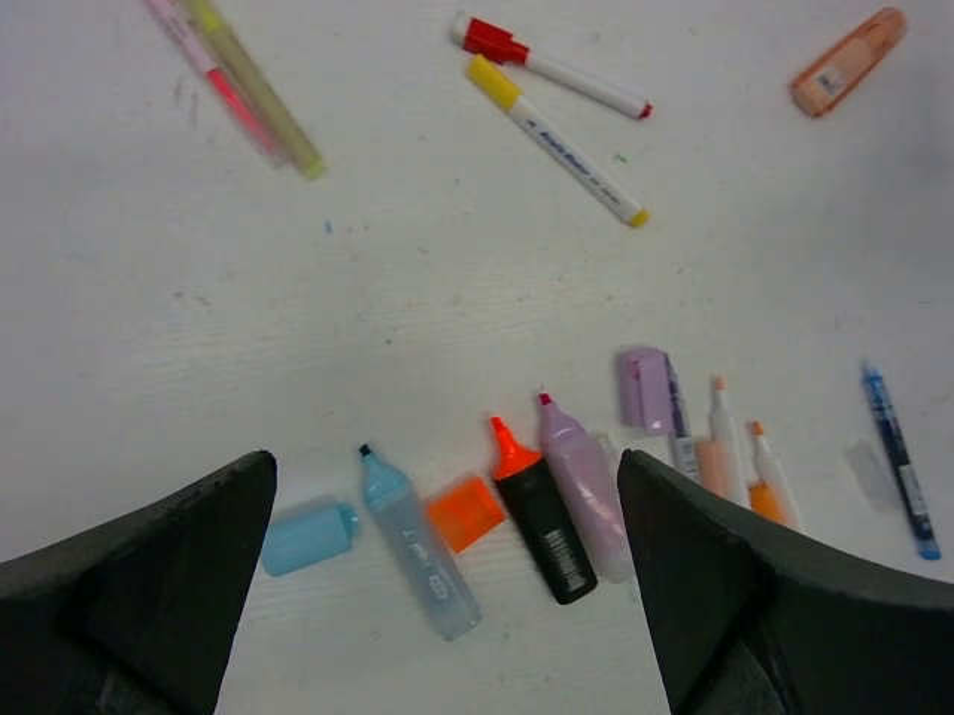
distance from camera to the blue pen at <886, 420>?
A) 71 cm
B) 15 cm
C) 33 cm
C)
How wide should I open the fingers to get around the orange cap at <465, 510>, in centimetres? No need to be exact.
3 cm
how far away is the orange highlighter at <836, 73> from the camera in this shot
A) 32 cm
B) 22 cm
A)
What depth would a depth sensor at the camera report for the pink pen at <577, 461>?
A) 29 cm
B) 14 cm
A)
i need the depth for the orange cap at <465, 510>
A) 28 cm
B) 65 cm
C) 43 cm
A)
